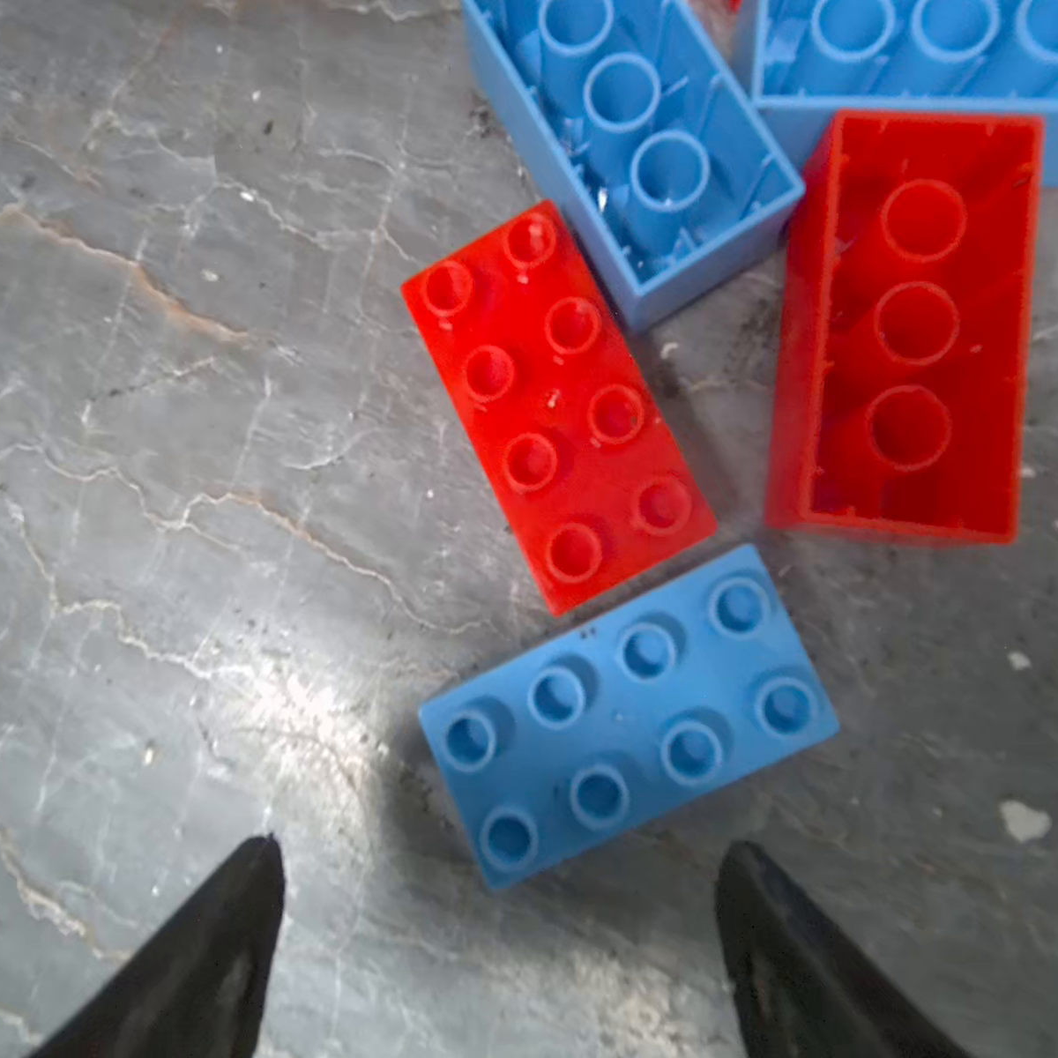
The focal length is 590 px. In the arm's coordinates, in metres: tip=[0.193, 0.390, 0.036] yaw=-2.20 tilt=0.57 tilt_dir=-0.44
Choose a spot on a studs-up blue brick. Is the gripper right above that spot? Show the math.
Studs-up blue brick: at (671, 696)
Where the gripper would land: (496, 864)
Offset right in the picture ≈ 0.029 m
Offset up in the picture ≈ 0.025 m
Picture right, in the arm's axes = (cos(yaw), sin(yaw)) = (cos(-2.20), sin(-2.20)) = (-0.589, -0.808)
Picture up, in the arm's axes = (-sin(yaw), cos(yaw)) = (0.808, -0.589)
Move = offset right × picture right + offset up × picture up = 0.029 × (-0.589, -0.808) + 0.025 × (0.808, -0.589) = (0.003, -0.038) m
Target = tip + move = (0.193, 0.390) + (0.003, -0.038) = (0.196, 0.352) m
Length of the move = √(0.003² + (-0.038)²) = 0.038 m
Lined up (within 0.02 m)? 0.038 ≥ 0.02, so no
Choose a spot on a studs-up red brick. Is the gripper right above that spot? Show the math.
Studs-up red brick: at (606, 509)
Where the gripper would land: (496, 864)
Offset right in the picture ≈ 0.019 m
Offset up in the picture ≈ 0.054 m
Picture right, in the arm's axes = (cos(yaw), sin(yaw)) = (cos(-2.20), sin(-2.20)) = (-0.589, -0.808)
Picture up, in the arm's axes = (-sin(yaw), cos(yaw)) = (0.808, -0.589)
Move = offset right × picture right + offset up × picture up = 0.019 × (-0.589, -0.808) + 0.054 × (0.808, -0.589) = (0.032, -0.047) m
Target = tip + move = (0.193, 0.390) + (0.032, -0.047) = (0.225, 0.343) m
Length of the move = √(0.032² + (-0.047)²) = 0.057 m
Lined up (within 0.02 m)? 0.057 ≥ 0.02, so no
